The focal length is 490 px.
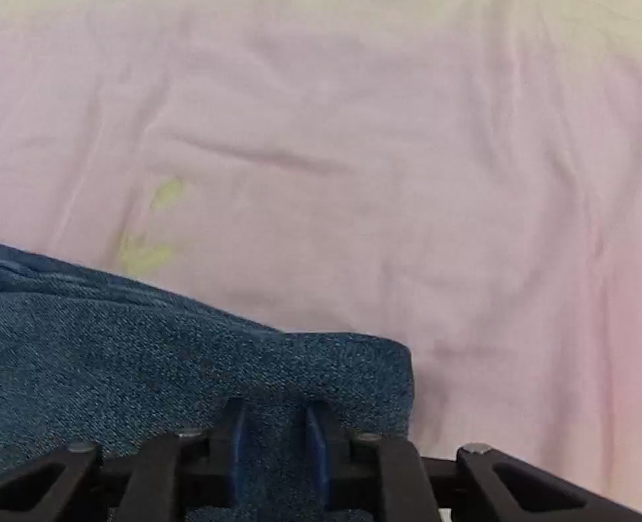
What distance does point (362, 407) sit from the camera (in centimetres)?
14.3

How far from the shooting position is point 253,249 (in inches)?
7.96

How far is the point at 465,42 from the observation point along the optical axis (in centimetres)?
27.6

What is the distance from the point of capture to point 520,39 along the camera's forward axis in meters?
0.281

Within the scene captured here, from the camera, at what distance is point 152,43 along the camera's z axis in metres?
0.284

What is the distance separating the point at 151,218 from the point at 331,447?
14.9cm

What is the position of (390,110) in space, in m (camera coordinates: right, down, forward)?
(0.036, -0.077, 0.244)

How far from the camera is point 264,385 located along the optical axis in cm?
14.5

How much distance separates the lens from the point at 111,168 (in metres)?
0.229

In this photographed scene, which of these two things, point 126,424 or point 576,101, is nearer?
point 126,424

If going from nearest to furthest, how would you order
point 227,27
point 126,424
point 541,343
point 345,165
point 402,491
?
point 402,491 → point 126,424 → point 541,343 → point 345,165 → point 227,27

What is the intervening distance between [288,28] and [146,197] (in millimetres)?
146

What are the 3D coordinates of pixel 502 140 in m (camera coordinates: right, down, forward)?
(0.091, -0.061, 0.233)

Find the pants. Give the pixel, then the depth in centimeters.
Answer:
(73, 354), 15.3 centimeters

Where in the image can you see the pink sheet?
[418,115]

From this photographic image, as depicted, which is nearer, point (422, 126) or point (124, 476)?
point (124, 476)

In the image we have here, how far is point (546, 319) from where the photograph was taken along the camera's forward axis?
7.23 inches

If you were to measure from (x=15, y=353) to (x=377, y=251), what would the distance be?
0.147 meters

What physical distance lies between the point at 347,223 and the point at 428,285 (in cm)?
4.3
